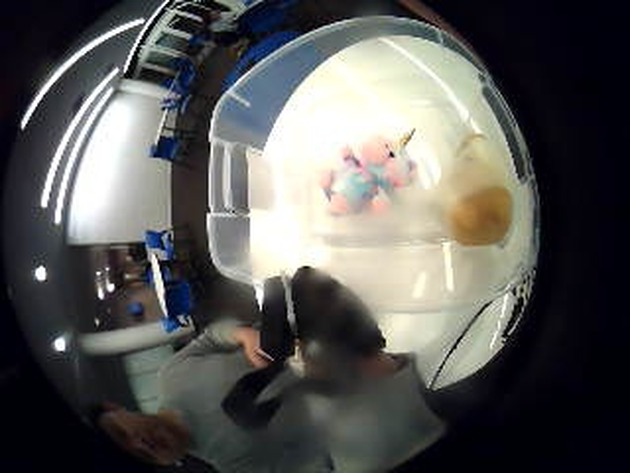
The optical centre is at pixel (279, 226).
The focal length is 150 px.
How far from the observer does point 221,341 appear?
16.01 inches

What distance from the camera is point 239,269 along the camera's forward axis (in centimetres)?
18.2

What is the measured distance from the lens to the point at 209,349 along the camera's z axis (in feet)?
1.242

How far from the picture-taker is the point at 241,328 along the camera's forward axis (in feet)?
1.330

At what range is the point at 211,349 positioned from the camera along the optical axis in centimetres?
38.2

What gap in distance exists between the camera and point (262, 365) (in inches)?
11.68

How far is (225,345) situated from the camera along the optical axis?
400mm

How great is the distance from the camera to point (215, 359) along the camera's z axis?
33.9cm
